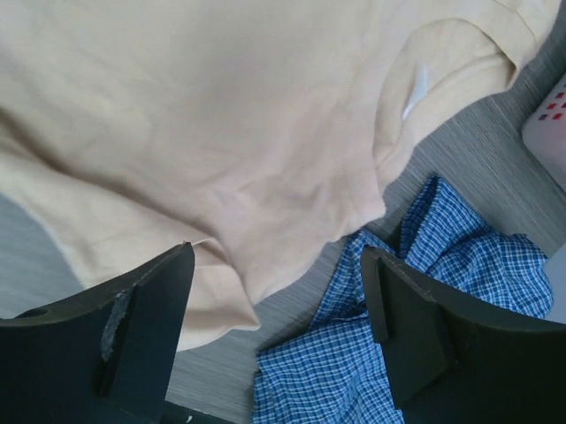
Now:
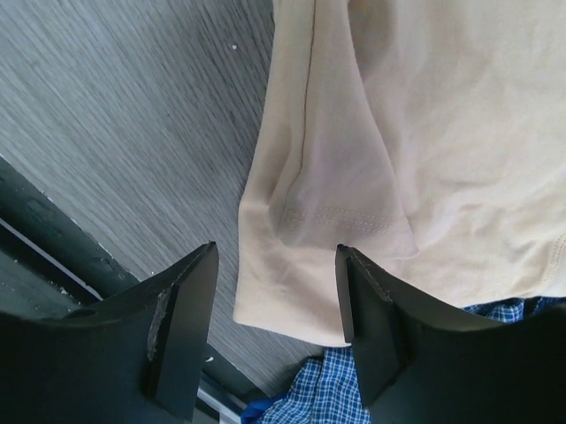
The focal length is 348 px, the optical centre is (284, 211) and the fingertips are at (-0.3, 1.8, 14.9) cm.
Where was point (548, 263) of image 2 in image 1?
[340, 193]
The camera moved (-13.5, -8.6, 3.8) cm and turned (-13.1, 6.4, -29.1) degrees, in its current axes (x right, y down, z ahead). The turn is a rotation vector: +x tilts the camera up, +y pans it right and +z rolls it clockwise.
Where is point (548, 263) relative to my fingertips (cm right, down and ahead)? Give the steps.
Same point in image 1: (340, 193)
Lens distortion: small
Corrected for the turn = (340, 193) rotated by (13.1, -6.4, 29.1) degrees = (325, 136)
Disparity in x = 325 - 548 = -223 px
Pixels from centre = 325 - 284 = 41 px
Depth = (focal length * move right - pixels from centre * move ahead) / disparity = (348 * (-13.5) - 41 * 3.8) / (-223) = (-4698 - 155.8) / (-223) = -4853.8 / (-223) = 21.8 cm
Right of the camera: about 16.8 cm
Down from the camera: about 3.3 cm
Offset = (right, down, depth) - fingertips = (16.8, 3.3, 21.8) - (-0.3, 1.8, 14.9) = (17.1, 1.5, 6.9) cm
If I closed now, would that point be between the fingertips? no
